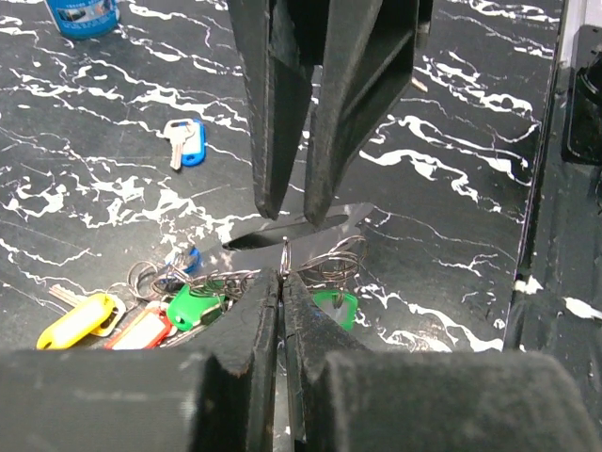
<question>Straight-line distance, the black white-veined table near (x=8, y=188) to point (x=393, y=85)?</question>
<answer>about 28.7 cm</answer>
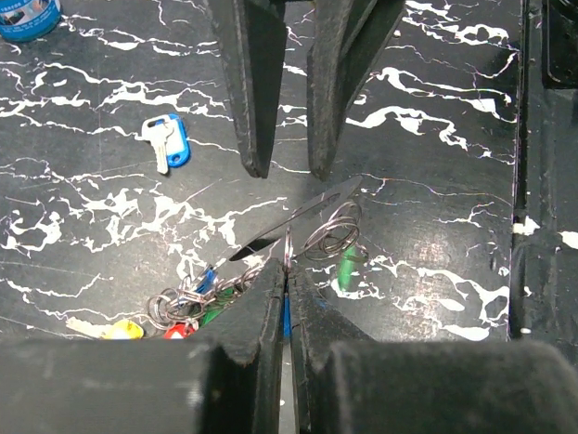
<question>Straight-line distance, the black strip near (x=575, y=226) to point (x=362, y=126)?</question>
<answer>about 16.5 cm</answer>
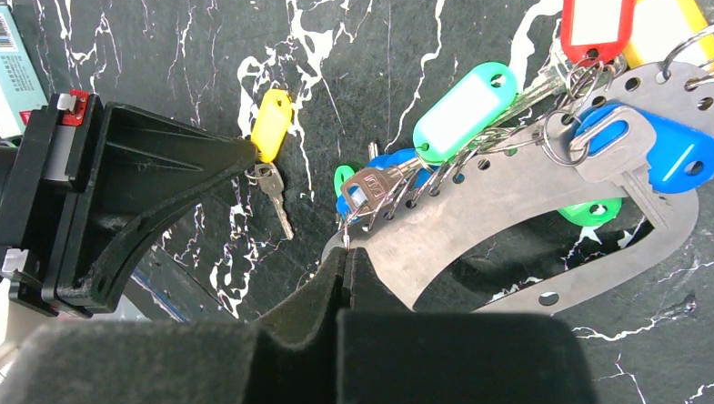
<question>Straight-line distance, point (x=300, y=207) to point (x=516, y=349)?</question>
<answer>about 22.4 cm</answer>
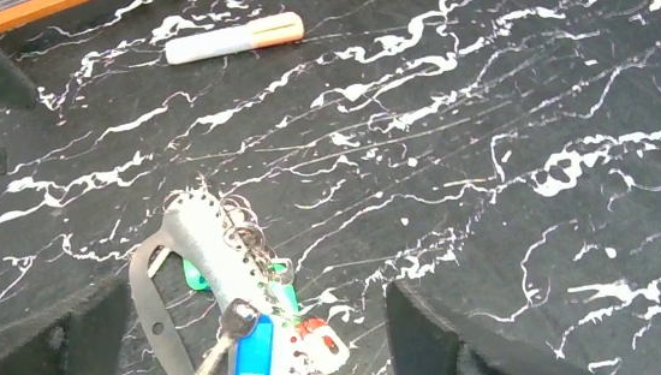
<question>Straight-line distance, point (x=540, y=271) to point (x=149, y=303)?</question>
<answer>about 24.7 cm</answer>
